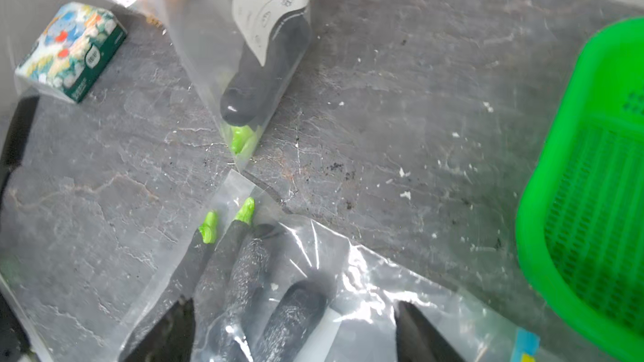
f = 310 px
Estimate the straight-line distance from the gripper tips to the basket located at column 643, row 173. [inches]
approximately 15.3in
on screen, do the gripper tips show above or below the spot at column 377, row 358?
above
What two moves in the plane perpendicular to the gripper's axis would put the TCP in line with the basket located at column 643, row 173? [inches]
right: 13.0in; down: 2.7in
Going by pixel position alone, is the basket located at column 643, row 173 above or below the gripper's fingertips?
above
